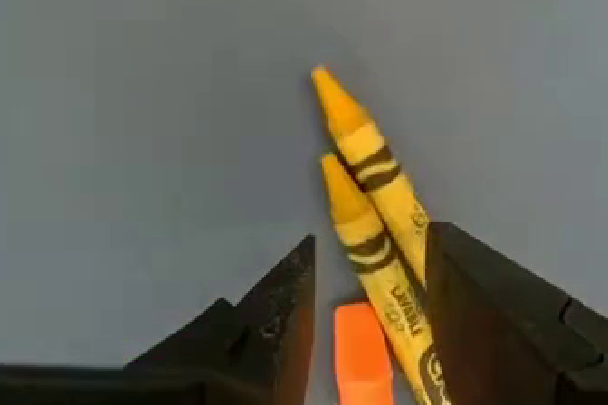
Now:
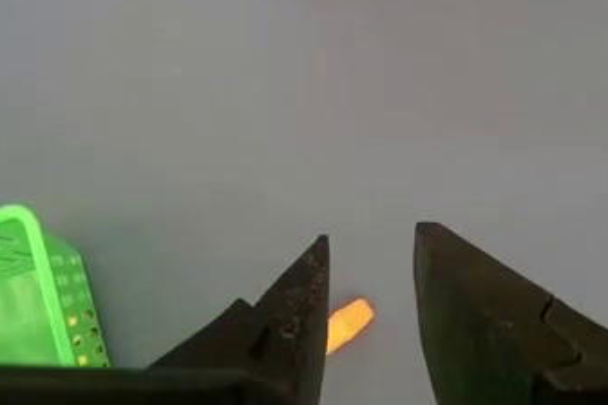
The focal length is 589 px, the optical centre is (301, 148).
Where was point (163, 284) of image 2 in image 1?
out of view
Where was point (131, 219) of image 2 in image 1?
out of view
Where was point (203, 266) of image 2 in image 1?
out of view
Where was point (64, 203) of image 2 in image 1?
out of view
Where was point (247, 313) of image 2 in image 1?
on the gripper
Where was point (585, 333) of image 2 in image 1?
on the gripper
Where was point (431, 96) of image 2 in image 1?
out of view
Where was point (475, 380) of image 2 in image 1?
on the gripper
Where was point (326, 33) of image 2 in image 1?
out of view
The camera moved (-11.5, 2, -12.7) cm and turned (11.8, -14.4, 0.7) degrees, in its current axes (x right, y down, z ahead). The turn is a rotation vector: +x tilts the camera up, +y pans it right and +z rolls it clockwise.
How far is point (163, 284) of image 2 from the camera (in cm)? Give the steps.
Same point in image 1: out of view, so can't triangulate
Depth by eye ≈ 23.8 cm
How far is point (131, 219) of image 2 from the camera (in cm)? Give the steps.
Same point in image 1: out of view, so can't triangulate
Depth by eye ≈ 24.1 cm
